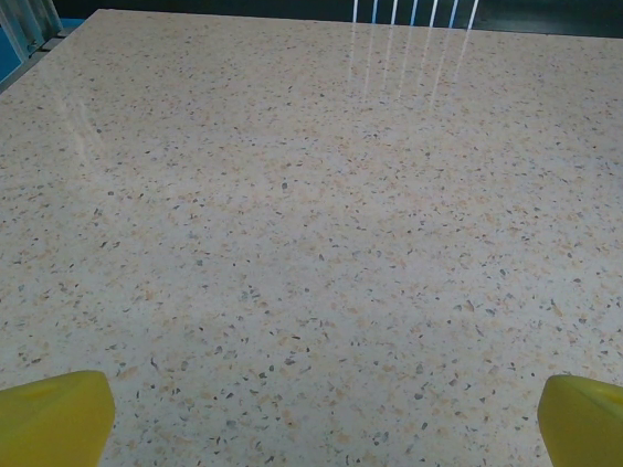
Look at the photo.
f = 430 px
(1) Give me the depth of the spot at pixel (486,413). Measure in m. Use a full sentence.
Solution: The range from the camera to the spot at pixel (486,413) is 0.164 m.
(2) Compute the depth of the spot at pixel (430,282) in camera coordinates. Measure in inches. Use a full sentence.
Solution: In camera coordinates, the spot at pixel (430,282) has a depth of 8.1 in.
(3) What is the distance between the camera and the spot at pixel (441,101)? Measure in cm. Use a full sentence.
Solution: From where the picture was taken, the spot at pixel (441,101) is about 32.0 cm away.
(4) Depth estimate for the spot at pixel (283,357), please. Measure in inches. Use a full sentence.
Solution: The distance from the camera to the spot at pixel (283,357) is 7.1 in.
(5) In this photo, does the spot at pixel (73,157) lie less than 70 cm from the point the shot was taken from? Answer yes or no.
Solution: Yes.
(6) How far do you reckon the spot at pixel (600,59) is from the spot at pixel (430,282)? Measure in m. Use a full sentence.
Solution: The direct distance between the spot at pixel (600,59) and the spot at pixel (430,282) works out to 0.312 m.
